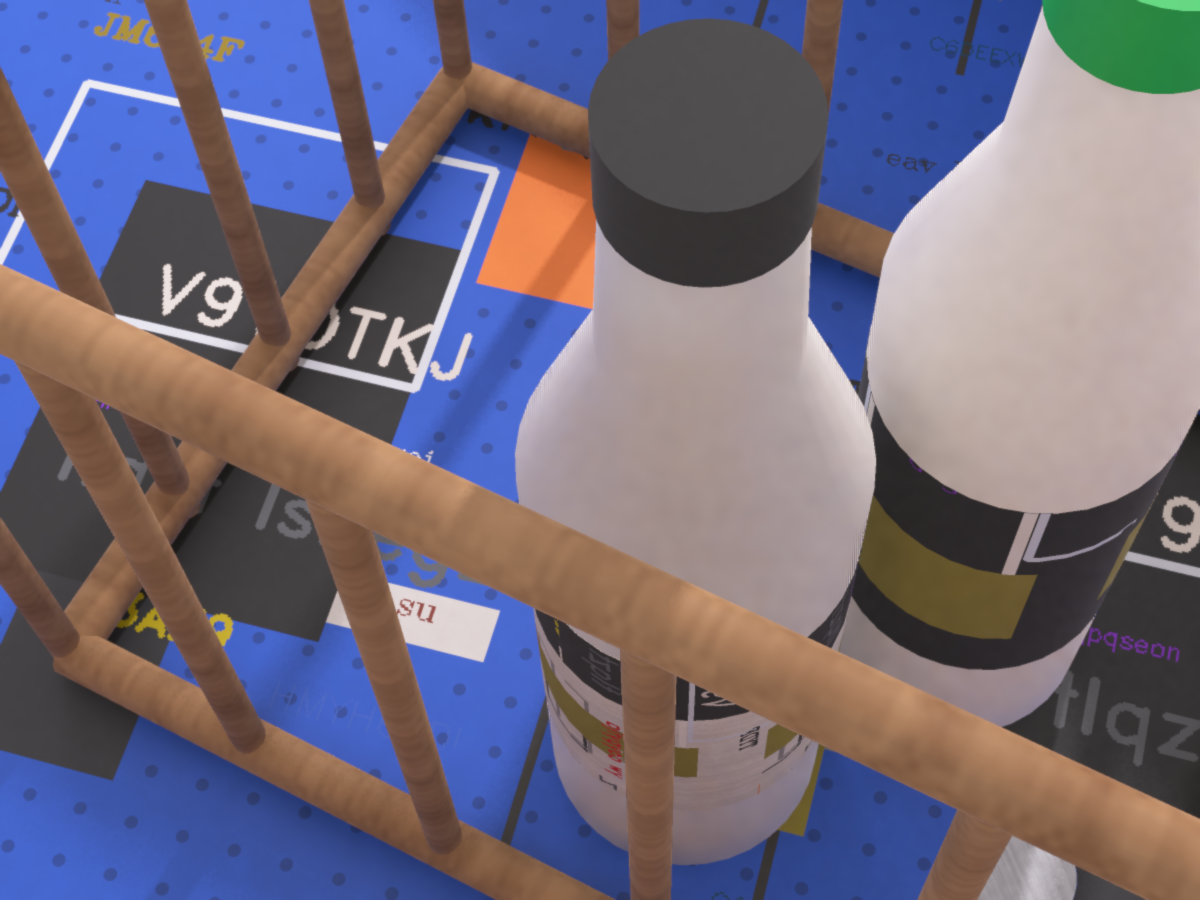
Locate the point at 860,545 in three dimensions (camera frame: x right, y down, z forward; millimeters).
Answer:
(44, 16, 334)

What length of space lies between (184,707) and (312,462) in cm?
19.4

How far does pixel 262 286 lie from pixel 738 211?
243mm

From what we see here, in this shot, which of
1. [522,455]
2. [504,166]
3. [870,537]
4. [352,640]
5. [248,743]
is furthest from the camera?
[504,166]

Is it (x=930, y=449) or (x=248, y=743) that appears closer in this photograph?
(x=930, y=449)

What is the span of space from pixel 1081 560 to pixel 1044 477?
40 millimetres

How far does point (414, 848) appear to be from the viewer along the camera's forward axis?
0.430 metres

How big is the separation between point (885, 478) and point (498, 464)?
0.140m

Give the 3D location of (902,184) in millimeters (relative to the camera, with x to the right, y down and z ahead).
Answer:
(80, -70, 521)

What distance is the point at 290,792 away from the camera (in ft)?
1.441

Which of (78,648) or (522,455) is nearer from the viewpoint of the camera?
(522,455)

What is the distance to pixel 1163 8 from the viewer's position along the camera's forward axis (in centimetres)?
25.3

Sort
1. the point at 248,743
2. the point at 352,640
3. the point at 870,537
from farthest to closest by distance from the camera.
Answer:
the point at 352,640 > the point at 248,743 > the point at 870,537

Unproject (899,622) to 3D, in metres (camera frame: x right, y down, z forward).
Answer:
(0.062, 0.036, 0.409)

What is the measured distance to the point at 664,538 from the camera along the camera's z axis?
303 millimetres

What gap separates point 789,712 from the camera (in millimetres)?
250

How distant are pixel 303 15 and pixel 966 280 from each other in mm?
290

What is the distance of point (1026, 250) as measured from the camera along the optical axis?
1.001ft

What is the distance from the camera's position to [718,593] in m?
0.311

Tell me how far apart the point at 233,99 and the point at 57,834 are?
206mm

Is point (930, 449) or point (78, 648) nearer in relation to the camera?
point (930, 449)

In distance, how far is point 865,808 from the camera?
0.442 metres

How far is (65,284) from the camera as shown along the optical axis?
1.268 ft
